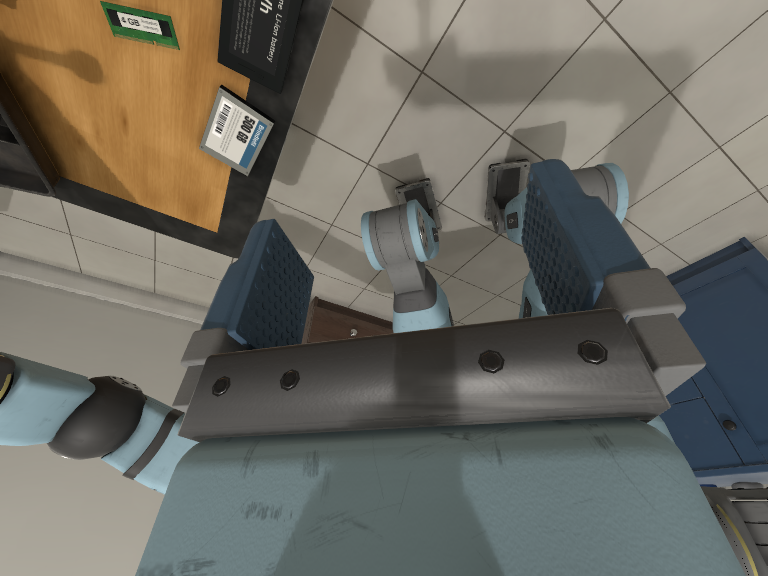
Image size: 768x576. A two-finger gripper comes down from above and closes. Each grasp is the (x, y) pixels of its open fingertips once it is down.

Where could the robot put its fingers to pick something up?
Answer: [[201, 112], [268, 153]]

